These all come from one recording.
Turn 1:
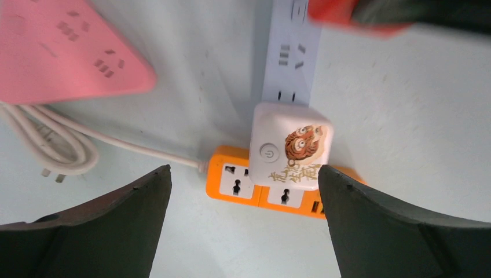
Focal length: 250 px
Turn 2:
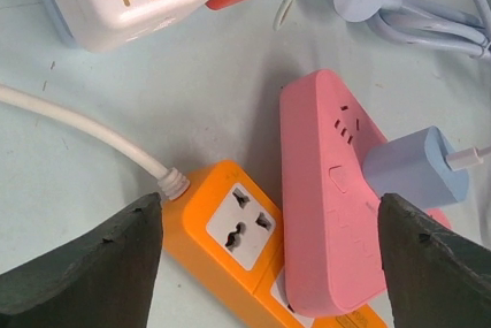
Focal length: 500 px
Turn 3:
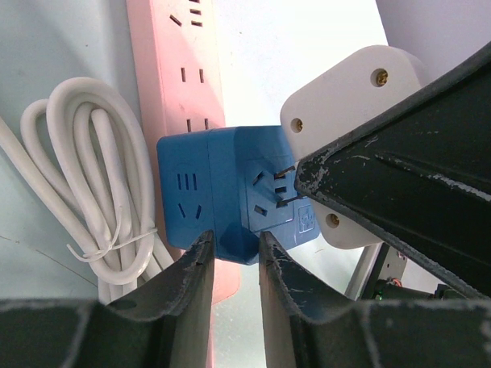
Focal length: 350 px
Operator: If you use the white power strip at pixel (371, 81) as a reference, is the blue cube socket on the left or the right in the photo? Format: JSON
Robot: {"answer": "left"}
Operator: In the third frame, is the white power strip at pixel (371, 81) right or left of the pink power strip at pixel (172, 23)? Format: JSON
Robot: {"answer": "right"}
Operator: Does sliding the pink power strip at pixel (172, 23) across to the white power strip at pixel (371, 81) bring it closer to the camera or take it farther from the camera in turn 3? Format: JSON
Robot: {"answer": "closer"}
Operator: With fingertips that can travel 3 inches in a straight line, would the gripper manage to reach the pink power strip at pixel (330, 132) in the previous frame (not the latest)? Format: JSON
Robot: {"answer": false}
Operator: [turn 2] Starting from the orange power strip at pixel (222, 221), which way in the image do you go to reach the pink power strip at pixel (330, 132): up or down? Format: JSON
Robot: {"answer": "up"}
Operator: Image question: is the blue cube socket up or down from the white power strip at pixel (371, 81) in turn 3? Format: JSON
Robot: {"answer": "down"}
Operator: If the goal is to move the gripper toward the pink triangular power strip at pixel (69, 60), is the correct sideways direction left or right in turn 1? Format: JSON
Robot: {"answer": "left"}
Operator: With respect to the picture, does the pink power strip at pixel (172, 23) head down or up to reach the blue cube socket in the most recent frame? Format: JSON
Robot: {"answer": "down"}
